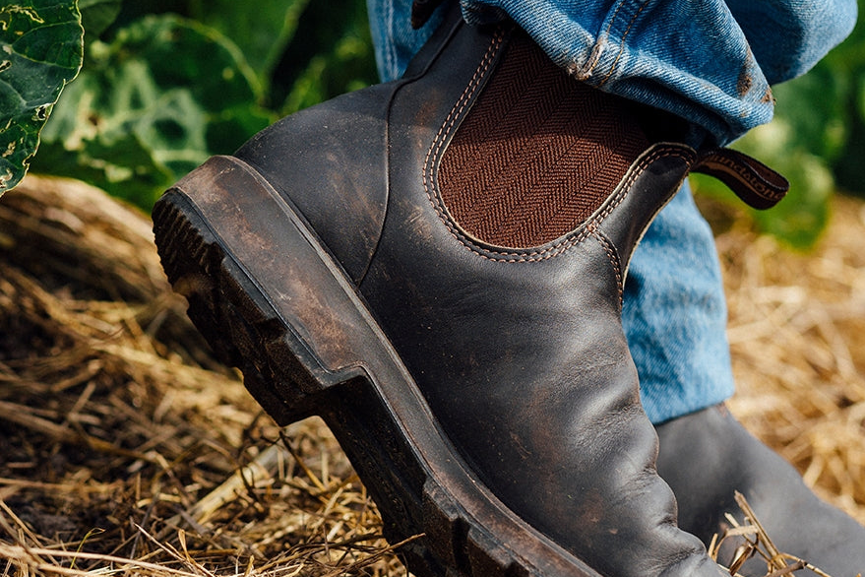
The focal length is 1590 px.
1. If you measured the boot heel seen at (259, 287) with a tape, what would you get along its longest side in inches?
Somewhere around 3.6 in.
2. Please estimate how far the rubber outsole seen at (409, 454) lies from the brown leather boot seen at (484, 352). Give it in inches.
approx 1.8 in
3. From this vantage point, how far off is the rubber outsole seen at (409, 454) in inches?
The depth is 22.2 in.
